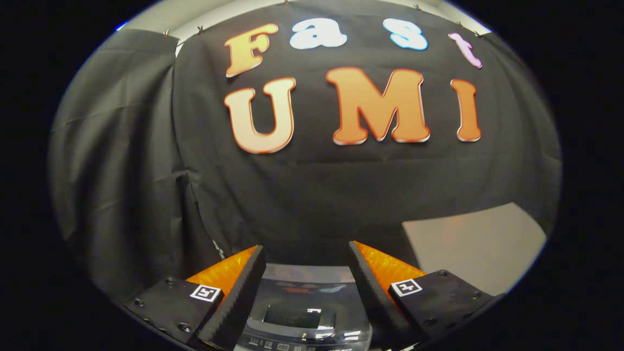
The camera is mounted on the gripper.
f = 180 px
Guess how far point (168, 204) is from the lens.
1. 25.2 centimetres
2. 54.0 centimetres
2
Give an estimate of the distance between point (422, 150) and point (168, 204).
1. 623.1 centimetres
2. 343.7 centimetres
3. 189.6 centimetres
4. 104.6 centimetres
4
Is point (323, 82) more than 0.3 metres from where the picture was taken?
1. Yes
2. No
1
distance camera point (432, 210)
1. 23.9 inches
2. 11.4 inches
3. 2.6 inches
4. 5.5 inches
1
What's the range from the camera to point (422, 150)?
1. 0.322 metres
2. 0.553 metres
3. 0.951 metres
2
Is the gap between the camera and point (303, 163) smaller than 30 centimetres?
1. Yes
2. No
2
